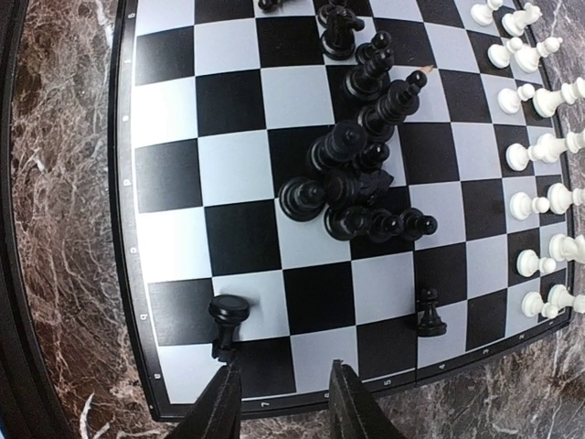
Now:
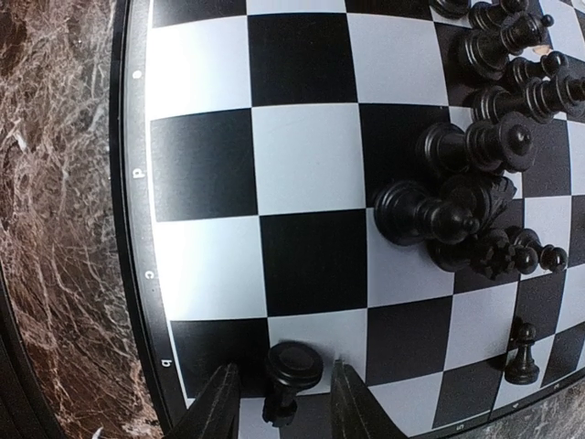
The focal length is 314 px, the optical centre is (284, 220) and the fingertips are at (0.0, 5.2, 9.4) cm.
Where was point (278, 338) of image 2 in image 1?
[219, 292]
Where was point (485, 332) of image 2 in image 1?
[389, 293]
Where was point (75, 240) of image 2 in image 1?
[80, 235]
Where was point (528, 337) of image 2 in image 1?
[431, 297]
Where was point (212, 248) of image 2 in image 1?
[174, 229]
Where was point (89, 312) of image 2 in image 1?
[88, 289]
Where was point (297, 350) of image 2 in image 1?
[232, 298]
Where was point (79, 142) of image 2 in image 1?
[85, 164]
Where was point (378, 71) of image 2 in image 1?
[282, 106]
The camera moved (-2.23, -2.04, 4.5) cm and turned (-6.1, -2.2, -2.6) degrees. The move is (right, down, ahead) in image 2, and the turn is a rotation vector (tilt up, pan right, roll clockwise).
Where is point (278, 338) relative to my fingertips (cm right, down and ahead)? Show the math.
Same point in image 1: (219, 292)
Lens distortion: small
Without the rotation = (219, 292) rotated by (6.1, 2.2, 2.6) degrees = (230, 254)
Shift in y = 254 - 338 = -84 px
Pixels from centre = 254 - 220 = 34 px
Depth = (focal length · move down - pixels from centre · move ahead) / shift = (314 · (-2.04) - 34 · 4.5) / (-84) = (-640.56 - 153) / (-84) = -793.56 / (-84) = 9.4 cm
Right of the camera = (x - centre x) · depth / focal length = (278 - 284) · 9.4 / 314 = -0.2 cm
Down from the camera = (y - centre y) · depth / focal length = (338 - 220) · 9.4 / 314 = 3.5 cm
Offset = (right, down, depth) - fingertips = (-0.2, 3.5, 9.4) - (0.0, 5.2, 9.4) = (-0.2, -1.7, 0.0) cm
Between the fingers? maybe
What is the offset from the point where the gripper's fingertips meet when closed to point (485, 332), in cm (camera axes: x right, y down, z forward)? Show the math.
Same point in image 1: (389, 293)
Lens distortion: too large to triangulate
Depth by eye ≈ 9.7 cm
Right of the camera ≈ 7.7 cm
Down from the camera ≈ 4.3 cm
Offset = (right, down, depth) - fingertips = (7.7, 4.3, 9.7) - (0.0, 5.2, 9.4) = (7.7, -0.9, 0.3) cm
Between the fingers? no
